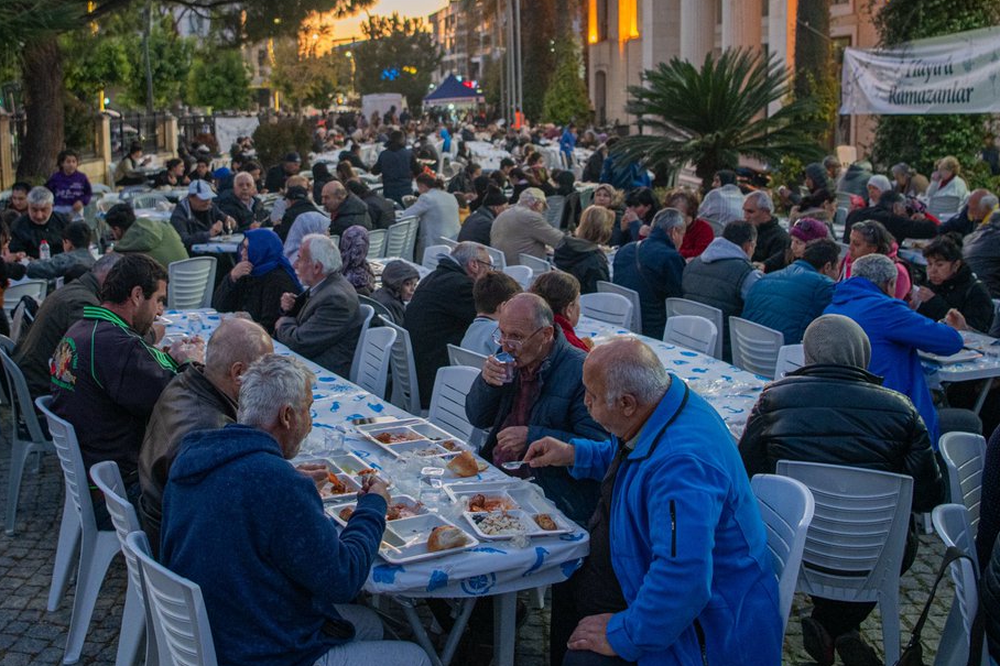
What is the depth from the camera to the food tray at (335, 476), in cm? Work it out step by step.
Opposite edges: (293, 461), (378, 474)
Actual size parallel to the image plane: about 33.0 cm
Size in pixels = sqrt((378 - 293)^2 + (474 - 461)^2) = 86 px
Focal length: about 1040 px
Distance from the camera = focal length * actual size / size in pixels = 1040 * 33.0 / 86 = 399.1 cm
